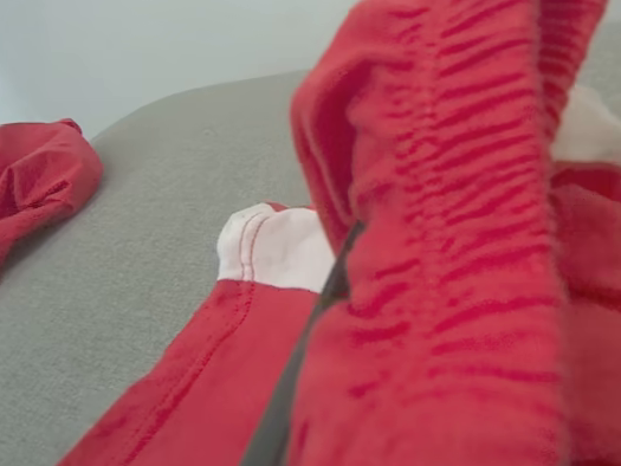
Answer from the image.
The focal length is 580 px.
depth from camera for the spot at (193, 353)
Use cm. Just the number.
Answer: 26.9
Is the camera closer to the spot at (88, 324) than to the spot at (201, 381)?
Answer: no
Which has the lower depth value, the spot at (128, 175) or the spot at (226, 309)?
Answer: spot at (226, 309)
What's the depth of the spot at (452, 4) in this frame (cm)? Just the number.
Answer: 8.5
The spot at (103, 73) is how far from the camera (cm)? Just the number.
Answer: 95.0
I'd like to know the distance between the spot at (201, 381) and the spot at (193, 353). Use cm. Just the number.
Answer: 1.9
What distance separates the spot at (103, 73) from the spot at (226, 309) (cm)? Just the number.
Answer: 77.8
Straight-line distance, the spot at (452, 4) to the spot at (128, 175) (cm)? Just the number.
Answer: 40.3
